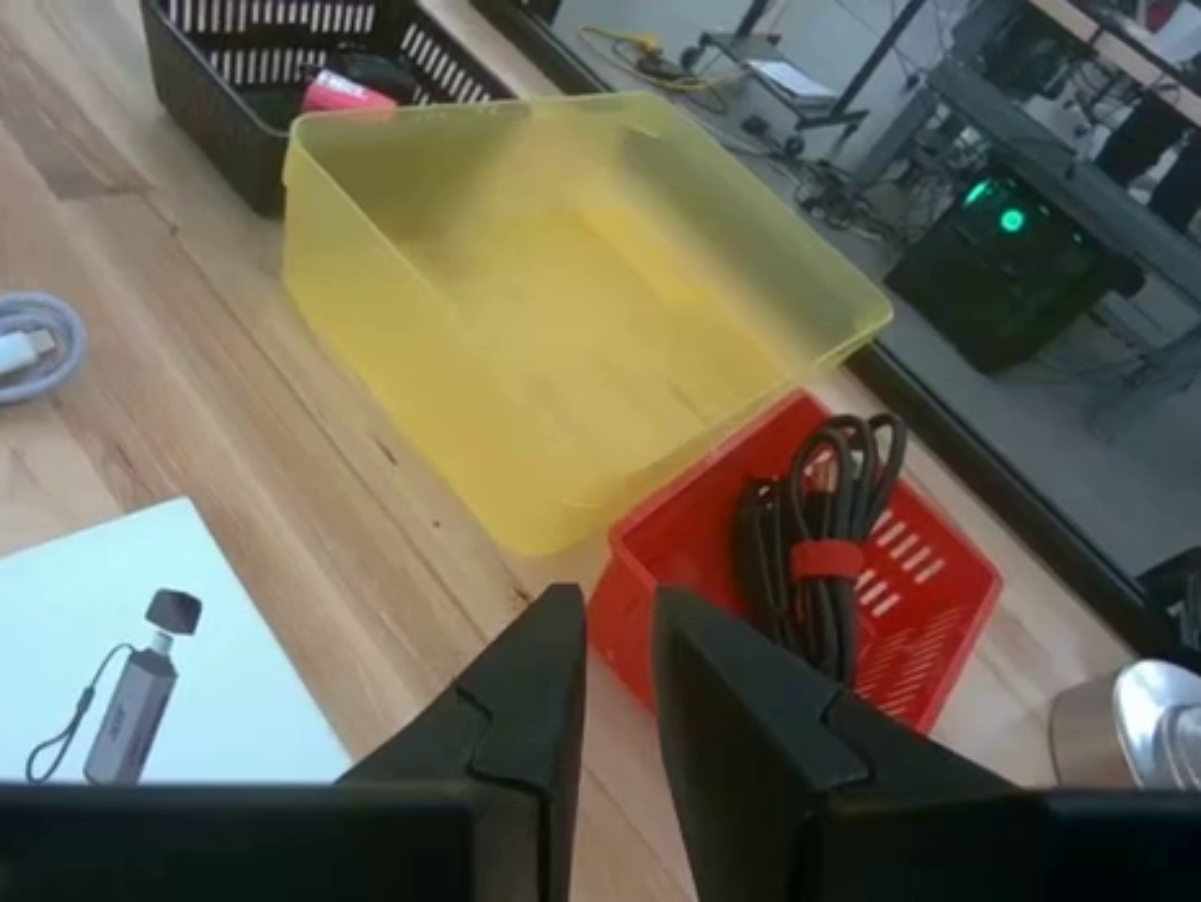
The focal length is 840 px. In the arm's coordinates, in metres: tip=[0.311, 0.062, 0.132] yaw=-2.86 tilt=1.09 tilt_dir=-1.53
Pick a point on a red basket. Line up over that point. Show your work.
Red basket: pixel (931, 582)
Where the gripper would land: (329, 878)
Gap right in the picture: about 0.223 m
Gap up in the picture: about 0.128 m
Picture right, in the arm's axes = (cos(yaw), sin(yaw)) = (cos(-2.86), sin(-2.86)) = (-0.961, -0.278)
Picture up, in the arm's axes = (-sin(yaw), cos(yaw)) = (0.278, -0.961)
Move = gap right * picture right + gap up * picture up = 0.223 * (-0.961, -0.278) + 0.128 * (0.278, -0.961) = (-0.179, -0.185) m
Target = tip + move = (0.311, 0.062) + (-0.179, -0.185) = (0.132, -0.123) m
Length of the move = sqrt((-0.179)^2 + (-0.185)^2) = 0.257 m
Already lined up (within 0.02 m)? 0.257 >= 0.02, so no
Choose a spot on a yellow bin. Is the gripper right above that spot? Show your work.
Yellow bin: pixel (574, 295)
Where the gripper would land: (329, 878)
Gap right in the picture: about 0.084 m
Gap up in the picture: about 0.289 m
Picture right, in the arm's axes = (cos(yaw), sin(yaw)) = (cos(-2.86), sin(-2.86)) = (-0.961, -0.278)
Picture up, in the arm's axes = (-sin(yaw), cos(yaw)) = (0.278, -0.961)
Move = gap right * picture right + gap up * picture up = 0.084 * (-0.961, -0.278) + 0.289 * (0.278, -0.961) = (0.000, -0.301) m
Target = tip + move = (0.311, 0.062) + (0.000, -0.301) = (0.311, -0.239) m
Length of the move = sqrt(0.000^2 + (-0.301)^2) = 0.301 m
Lined up (within 0.02 m)? 0.301 >= 0.02, so no
